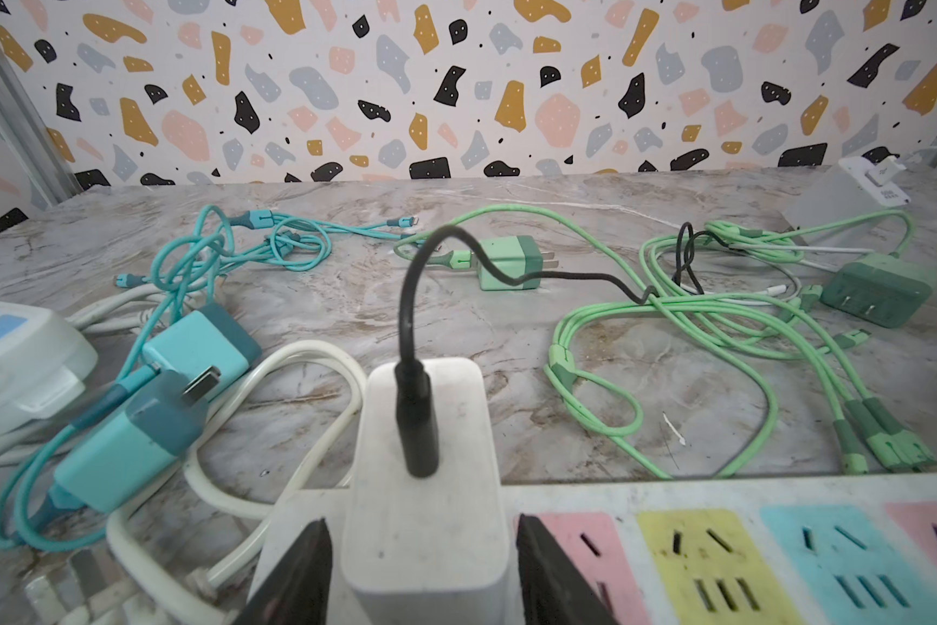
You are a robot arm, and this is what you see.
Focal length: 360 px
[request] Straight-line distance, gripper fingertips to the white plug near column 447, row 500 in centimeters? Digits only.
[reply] 3.1
